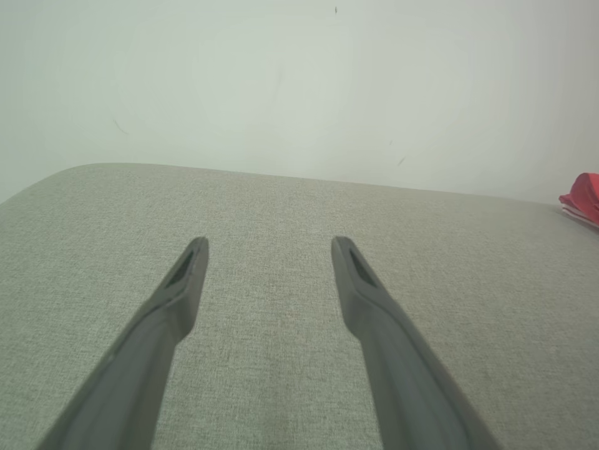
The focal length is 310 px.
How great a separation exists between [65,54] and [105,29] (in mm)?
95

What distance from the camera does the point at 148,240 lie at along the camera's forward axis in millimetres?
276

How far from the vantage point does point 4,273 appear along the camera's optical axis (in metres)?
0.22

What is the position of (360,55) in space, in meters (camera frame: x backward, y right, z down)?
(-0.566, 0.110, -0.307)

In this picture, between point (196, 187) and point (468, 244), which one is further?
point (196, 187)

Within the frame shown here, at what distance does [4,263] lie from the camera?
0.23m

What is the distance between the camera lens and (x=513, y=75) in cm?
59.9

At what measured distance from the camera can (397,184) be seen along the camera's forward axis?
2.251 feet

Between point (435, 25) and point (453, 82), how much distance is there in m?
0.11

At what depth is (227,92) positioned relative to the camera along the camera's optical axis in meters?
0.57

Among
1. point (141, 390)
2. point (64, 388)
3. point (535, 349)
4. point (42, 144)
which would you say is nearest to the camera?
point (141, 390)

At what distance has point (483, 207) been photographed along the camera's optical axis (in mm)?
460

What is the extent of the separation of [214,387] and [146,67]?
1.927 ft

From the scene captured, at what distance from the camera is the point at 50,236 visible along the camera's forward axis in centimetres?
26.6

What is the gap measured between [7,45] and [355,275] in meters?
0.78

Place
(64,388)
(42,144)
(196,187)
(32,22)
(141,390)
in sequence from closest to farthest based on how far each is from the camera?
(141,390)
(64,388)
(196,187)
(32,22)
(42,144)

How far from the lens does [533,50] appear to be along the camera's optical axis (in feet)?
1.91

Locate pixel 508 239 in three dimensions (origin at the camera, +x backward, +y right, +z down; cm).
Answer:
(-37.0, 24.5, 1.7)

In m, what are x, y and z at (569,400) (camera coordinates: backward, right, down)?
(-0.204, 0.183, 0.119)

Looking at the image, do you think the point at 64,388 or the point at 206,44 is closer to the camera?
the point at 64,388

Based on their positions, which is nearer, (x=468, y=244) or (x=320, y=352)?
(x=320, y=352)

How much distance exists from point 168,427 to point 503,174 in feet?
2.55

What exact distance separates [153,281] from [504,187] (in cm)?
75.6
